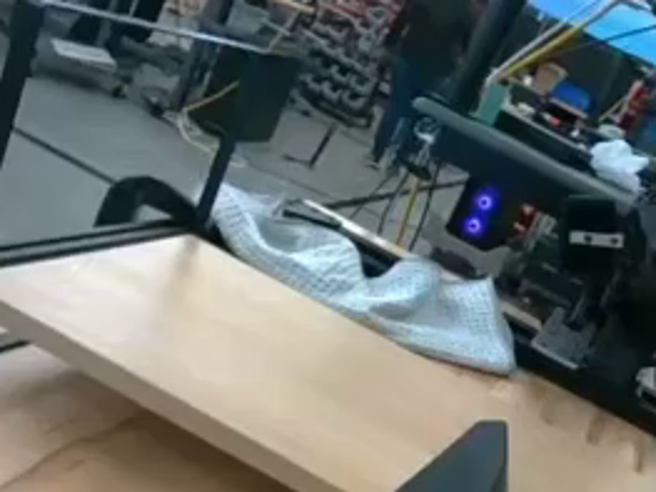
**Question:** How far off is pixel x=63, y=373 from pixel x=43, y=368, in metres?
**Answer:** 0.010 metres.

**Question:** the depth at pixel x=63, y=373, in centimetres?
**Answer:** 47.3 centimetres.

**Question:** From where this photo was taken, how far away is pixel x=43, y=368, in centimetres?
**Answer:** 47.1 centimetres.

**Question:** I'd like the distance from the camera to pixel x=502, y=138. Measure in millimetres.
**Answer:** 1146 millimetres.

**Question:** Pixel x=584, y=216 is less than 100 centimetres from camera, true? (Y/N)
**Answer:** Y.

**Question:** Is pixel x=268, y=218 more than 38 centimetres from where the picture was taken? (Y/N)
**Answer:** Y.

